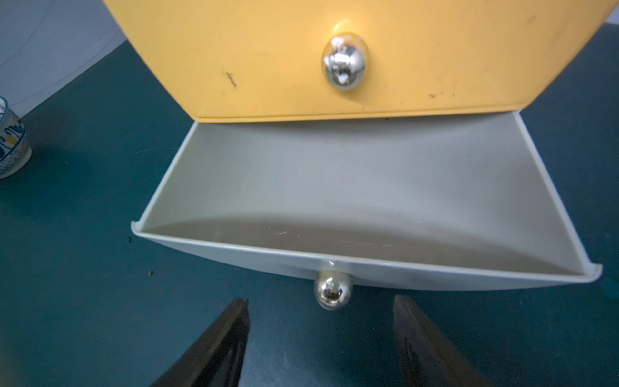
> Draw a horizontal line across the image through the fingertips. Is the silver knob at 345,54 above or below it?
above
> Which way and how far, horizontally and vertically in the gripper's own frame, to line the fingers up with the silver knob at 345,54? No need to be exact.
right by 1 cm / up by 10 cm
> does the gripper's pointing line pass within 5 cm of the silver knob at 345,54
no
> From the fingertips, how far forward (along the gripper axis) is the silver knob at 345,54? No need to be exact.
5 cm
